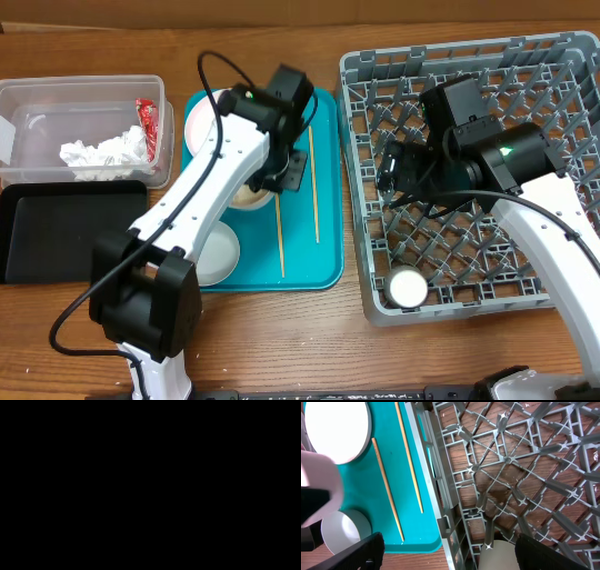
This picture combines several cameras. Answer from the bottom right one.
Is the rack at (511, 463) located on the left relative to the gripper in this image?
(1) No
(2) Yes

(1) No

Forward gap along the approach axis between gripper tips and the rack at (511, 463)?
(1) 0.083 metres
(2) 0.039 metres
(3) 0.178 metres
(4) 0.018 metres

(3) 0.178 metres

